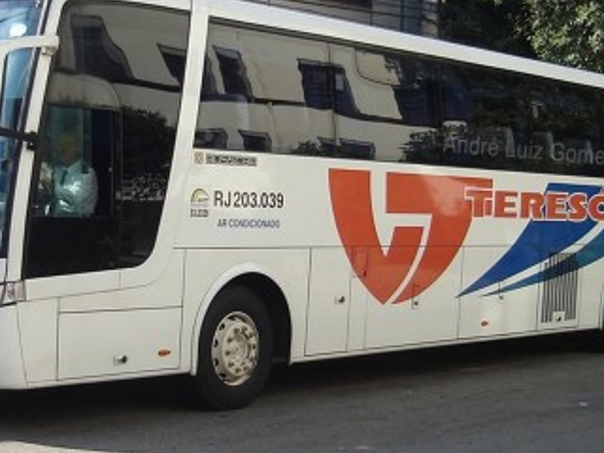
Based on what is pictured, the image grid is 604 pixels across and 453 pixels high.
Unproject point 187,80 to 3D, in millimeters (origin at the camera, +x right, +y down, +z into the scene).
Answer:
(-918, -1176, 9411)

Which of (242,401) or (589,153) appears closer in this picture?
(242,401)

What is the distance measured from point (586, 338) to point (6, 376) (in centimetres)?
930

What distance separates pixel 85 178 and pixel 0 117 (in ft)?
2.64

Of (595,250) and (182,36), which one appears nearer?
(182,36)

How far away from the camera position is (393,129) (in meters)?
11.4

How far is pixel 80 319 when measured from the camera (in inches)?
337

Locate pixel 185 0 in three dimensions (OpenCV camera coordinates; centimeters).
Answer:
(-94, -183, 945)

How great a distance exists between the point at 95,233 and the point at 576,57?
13086 millimetres

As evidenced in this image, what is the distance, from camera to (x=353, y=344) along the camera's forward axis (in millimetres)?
11102

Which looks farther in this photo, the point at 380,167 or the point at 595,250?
the point at 595,250

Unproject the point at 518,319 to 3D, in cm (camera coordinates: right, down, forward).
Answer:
(238, 102, 1332)

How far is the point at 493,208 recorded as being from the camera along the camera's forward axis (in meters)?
12.8

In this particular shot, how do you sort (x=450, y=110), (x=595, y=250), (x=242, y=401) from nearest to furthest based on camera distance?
1. (x=242, y=401)
2. (x=450, y=110)
3. (x=595, y=250)

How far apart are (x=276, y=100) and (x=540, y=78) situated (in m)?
4.58

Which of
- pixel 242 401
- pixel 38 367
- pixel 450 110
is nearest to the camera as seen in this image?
pixel 38 367

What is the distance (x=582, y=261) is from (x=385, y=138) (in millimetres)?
4084

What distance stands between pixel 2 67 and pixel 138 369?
2672 millimetres

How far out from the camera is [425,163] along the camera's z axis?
1184 cm

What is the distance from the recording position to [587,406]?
10900 mm

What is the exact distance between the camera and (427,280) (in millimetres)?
11925

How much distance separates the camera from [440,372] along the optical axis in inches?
518

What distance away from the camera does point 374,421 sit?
32.6ft
